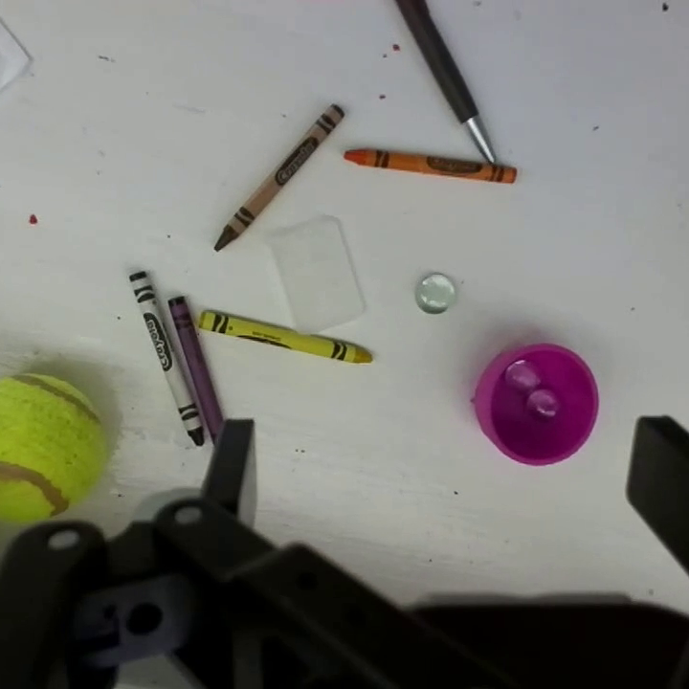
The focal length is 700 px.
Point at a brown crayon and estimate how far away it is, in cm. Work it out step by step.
Pixel: (333, 113)
Edge pixels: (216, 250), (339, 107)
Span in pixels = √((339 - 216)² + (250 - 107)²) = 189 px
Actual span ≈ 9.2 cm
Distance = focal length × actual span / span in pixels = 700 × 9.2 / 189 = 34.1 cm
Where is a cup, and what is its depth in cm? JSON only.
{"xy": [537, 438], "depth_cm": 36.3}
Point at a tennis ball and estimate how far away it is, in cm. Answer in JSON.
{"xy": [27, 438], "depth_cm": 27.9}
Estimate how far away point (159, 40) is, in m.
0.334
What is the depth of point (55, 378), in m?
0.312
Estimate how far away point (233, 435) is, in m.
0.144
